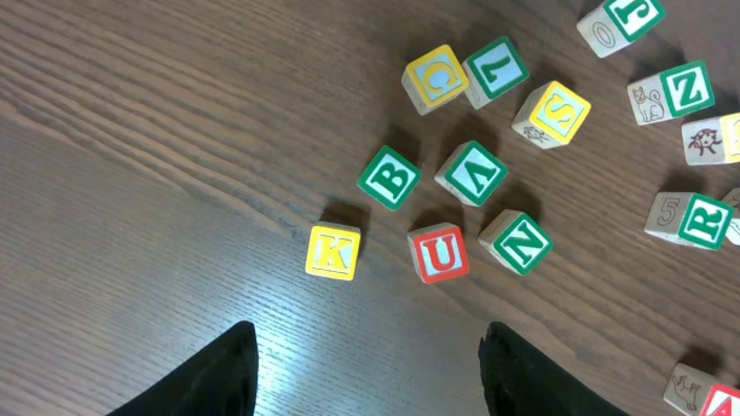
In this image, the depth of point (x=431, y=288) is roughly 27 cm.
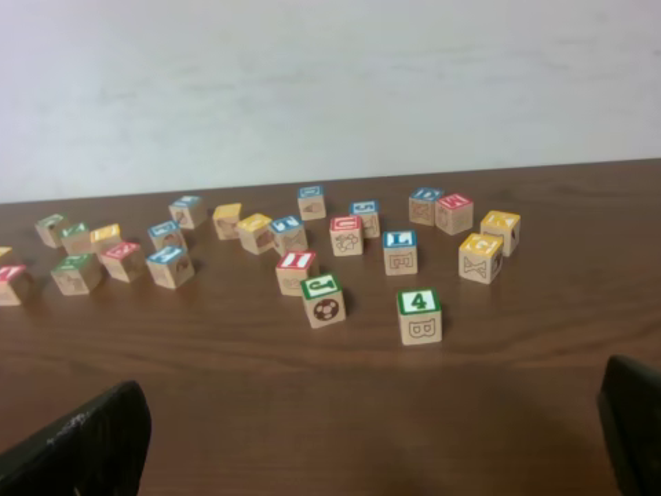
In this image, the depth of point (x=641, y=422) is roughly 8 cm.
